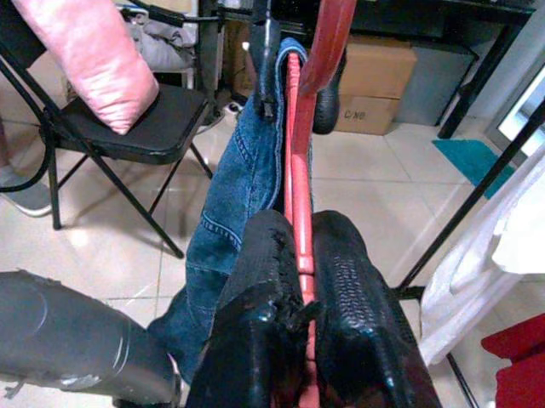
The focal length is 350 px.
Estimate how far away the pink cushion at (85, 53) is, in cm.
84.2
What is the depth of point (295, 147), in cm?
9.9
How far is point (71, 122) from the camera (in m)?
0.828
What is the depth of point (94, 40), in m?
0.792
